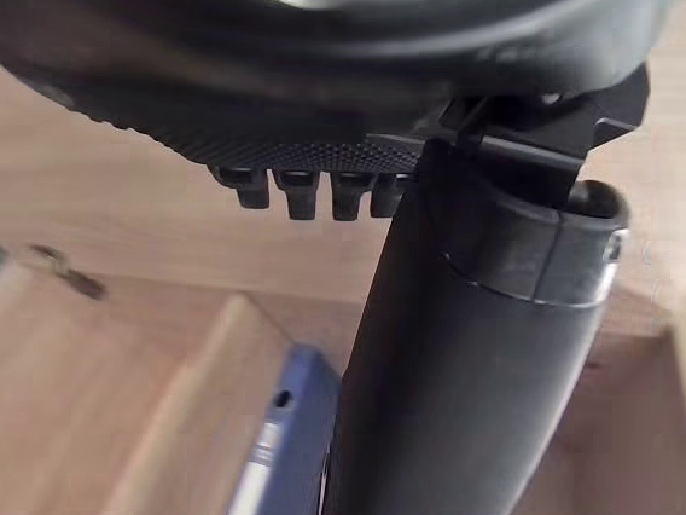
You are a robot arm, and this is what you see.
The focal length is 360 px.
Input: Which of pixel column 312, row 94 and pixel column 54, row 287 is at the front, depth-wise?
Output: Of pixel column 312, row 94 and pixel column 54, row 287, the camera is closer to pixel column 312, row 94.
Input: Which of pixel column 339, row 462 and pixel column 649, row 316 is at the front, depth-wise?
Output: Of pixel column 339, row 462 and pixel column 649, row 316, the camera is closer to pixel column 339, row 462.
Input: Which of pixel column 600, row 172 and pixel column 47, row 310 is at the front, depth-wise?
Output: Of pixel column 600, row 172 and pixel column 47, row 310, the camera is closer to pixel column 600, row 172.
Input: how far away is pixel column 39, row 300 from the camera in this shot
Output: Pixel column 39, row 300 appears at a camera distance of 0.553 m.
Input: Length of the straight line joining pixel column 339, row 462 and pixel column 47, row 310?
Output: A string stretched from pixel column 339, row 462 to pixel column 47, row 310 would measure 0.675 m.
